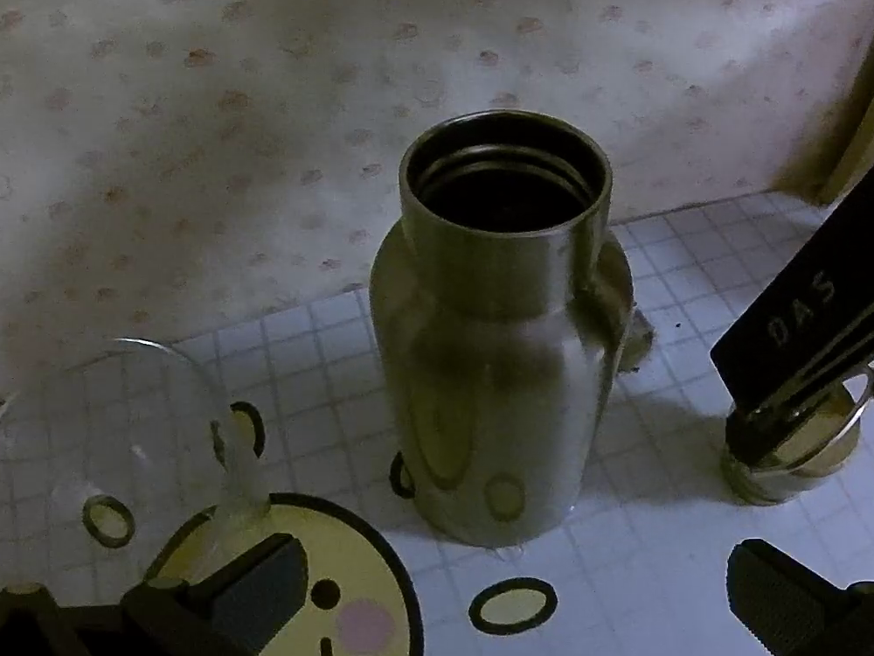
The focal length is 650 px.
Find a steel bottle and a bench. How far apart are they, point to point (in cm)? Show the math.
Steel bottle: at (503, 343), depth ≈ 14.9 cm
Bench: at (643, 553), depth ≈ 24.2 cm
Difference across the image ≈ 9.0 cm
Depth difference = 24.2 - 14.9 = 9.3 cm
Total distance = √(difference across the image² + depth difference²) = √(9.0² + 9.3²) = 12.9 cm
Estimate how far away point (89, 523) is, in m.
0.226
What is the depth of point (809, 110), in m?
0.311
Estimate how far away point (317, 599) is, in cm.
22.4
